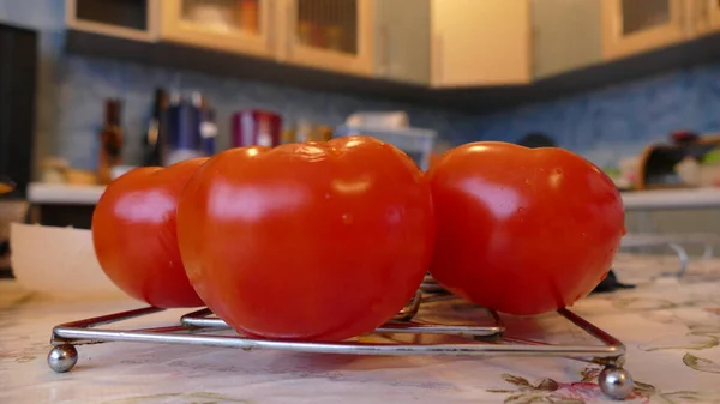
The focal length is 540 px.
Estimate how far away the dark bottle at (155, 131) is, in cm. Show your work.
Edge pixels: (158, 87), (152, 166)
Real span ≈ 29.3 cm
Span in the image = √((158 − 152)² + (166 − 87)²) = 79 px
Distance = focal length × real span ÷ span in the image = 540 × 29.3 ÷ 79 = 200.3 cm
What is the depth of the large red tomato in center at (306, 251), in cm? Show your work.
Edge pixels: (177, 238), (434, 238)
Real span ≈ 10.9 cm
Span in the image = 434 − 177 = 257 px
Distance = focal length × real span ÷ span in the image = 540 × 10.9 ÷ 257 = 22.9 cm
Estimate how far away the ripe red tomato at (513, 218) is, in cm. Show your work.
Edge pixels: (436, 227), (624, 227)
Real span ≈ 9.8 cm
Span in the image = 624 − 436 = 188 px
Distance = focal length × real span ÷ span in the image = 540 × 9.8 ÷ 188 = 28.1 cm
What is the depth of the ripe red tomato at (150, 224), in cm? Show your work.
Edge pixels: (153, 166), (153, 307)
Real span ≈ 8.0 cm
Span in the image = 307 − 166 = 141 px
Distance = focal length × real span ÷ span in the image = 540 × 8.0 ÷ 141 = 30.6 cm
